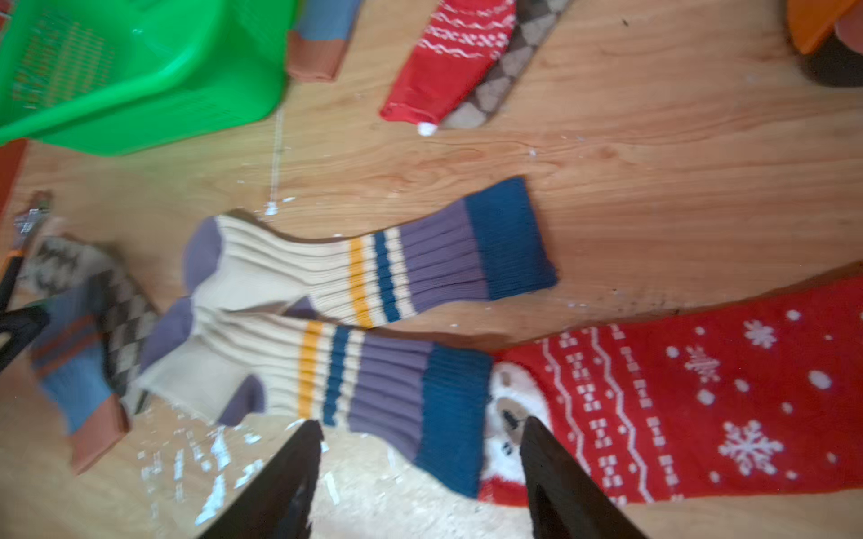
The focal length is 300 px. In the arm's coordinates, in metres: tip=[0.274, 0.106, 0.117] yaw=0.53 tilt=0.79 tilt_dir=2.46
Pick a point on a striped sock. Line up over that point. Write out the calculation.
Striped sock: at (469, 253)
Spot straight below the gripper: (477, 395)
Gap right in the image ≈ -0.004 m
Gap up in the image ≈ 0.085 m
Image right, in the arm's axes = (cos(yaw), sin(yaw)) = (cos(0.53), sin(0.53)) = (0.863, 0.506)
Image up, in the arm's axes = (-sin(yaw), cos(yaw)) = (-0.506, 0.863)
Move = gap right · image right + gap up · image up = -0.004 · (0.863, 0.506) + 0.085 · (-0.506, 0.863) = (-0.046, 0.071) m
Target = tip + move = (0.274, 0.106) + (-0.046, 0.071) = (0.228, 0.177) m
Distance to move = √((-0.046)² + 0.071²) = 0.085 m
Lined up before the move (within 0.02 m)? 0.085 ≥ 0.02, so no
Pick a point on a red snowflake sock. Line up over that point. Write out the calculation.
Red snowflake sock: at (714, 403)
Spot straight below the gripper: (477, 395)
Gap right in the image ≈ 0.117 m
Gap up in the image ≈ 0.002 m
Image right, in the arm's axes = (cos(yaw), sin(yaw)) = (cos(0.53), sin(0.53)) = (0.863, 0.506)
Image up, in the arm's axes = (-sin(yaw), cos(yaw)) = (-0.506, 0.863)
Move = gap right · image right + gap up · image up = 0.117 · (0.863, 0.506) + 0.002 · (-0.506, 0.863) = (0.100, 0.061) m
Target = tip + move = (0.274, 0.106) + (0.100, 0.061) = (0.374, 0.167) m
Distance to move = √(0.100² + 0.061²) = 0.117 m
Lined up before the move (within 0.02 m)? 0.117 ≥ 0.02, so no
